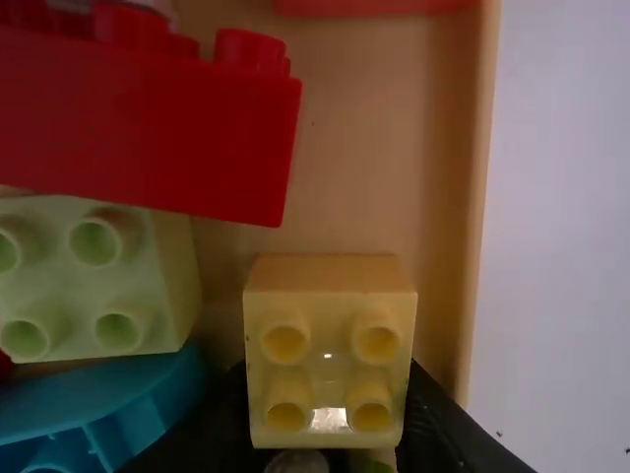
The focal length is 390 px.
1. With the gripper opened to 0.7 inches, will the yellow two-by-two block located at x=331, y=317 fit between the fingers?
no
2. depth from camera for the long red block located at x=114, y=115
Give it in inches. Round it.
2 inches
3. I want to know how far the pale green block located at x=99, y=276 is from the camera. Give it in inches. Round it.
3 inches
